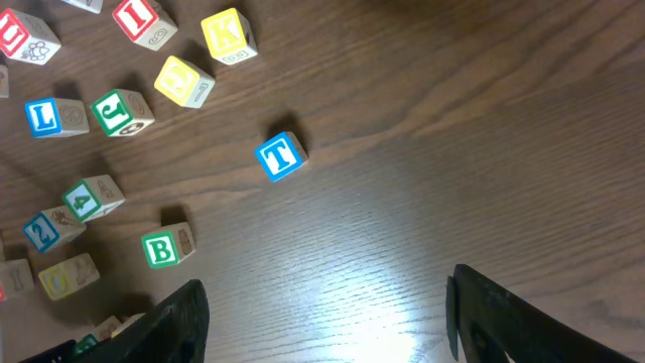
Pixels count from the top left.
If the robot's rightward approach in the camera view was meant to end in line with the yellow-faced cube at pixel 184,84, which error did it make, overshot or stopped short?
Overshot.

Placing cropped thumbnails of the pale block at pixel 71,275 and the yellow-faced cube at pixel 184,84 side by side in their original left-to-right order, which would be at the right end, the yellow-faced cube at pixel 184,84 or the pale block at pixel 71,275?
The yellow-faced cube.

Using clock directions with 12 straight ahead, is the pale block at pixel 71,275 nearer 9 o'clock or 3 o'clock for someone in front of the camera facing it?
3 o'clock.

